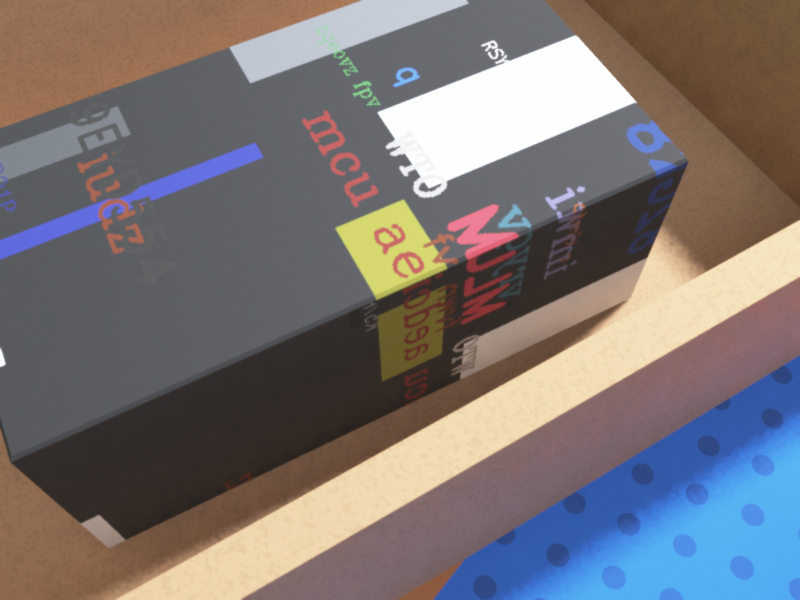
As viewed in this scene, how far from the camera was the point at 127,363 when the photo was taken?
0.585ft

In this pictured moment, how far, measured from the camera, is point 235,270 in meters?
0.190

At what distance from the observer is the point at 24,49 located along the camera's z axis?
26.0 cm

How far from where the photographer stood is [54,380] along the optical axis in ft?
0.579

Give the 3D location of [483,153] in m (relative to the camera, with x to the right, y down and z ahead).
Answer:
(0.020, -0.036, 0.207)

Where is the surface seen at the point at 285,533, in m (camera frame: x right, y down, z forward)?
(-0.021, 0.042, 0.153)

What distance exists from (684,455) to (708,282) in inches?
3.06

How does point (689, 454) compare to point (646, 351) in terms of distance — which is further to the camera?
point (689, 454)

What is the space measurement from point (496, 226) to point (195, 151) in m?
0.076

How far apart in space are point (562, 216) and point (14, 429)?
0.416ft

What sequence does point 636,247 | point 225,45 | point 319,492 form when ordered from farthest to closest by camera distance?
point 225,45
point 636,247
point 319,492

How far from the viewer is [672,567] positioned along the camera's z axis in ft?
0.732

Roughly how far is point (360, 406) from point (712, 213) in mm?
136

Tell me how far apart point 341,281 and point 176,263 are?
38mm

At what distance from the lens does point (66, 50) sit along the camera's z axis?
26.7 centimetres

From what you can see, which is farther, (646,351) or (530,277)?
(530,277)

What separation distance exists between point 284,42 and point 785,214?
0.169m

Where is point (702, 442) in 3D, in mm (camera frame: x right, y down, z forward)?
(86, 40, 241)

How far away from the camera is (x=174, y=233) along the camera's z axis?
0.641 feet

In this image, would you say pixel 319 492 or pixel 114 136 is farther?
pixel 114 136

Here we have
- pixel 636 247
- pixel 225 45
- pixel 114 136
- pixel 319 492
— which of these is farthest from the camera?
pixel 225 45

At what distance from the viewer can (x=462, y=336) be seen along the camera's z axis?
0.224 metres

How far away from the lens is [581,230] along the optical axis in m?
0.208
